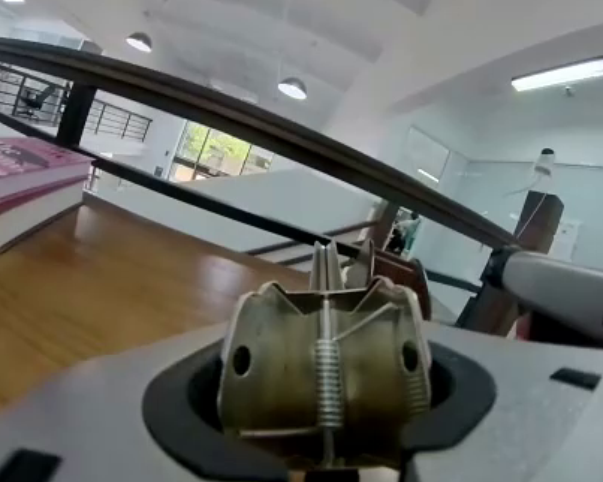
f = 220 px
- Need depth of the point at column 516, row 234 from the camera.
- 80.3 cm
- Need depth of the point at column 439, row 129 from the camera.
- 296.5 cm
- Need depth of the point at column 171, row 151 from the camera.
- 734.1 cm
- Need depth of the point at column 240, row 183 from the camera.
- 195.4 cm
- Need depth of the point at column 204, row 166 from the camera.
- 796.8 cm
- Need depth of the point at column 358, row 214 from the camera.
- 222.1 cm
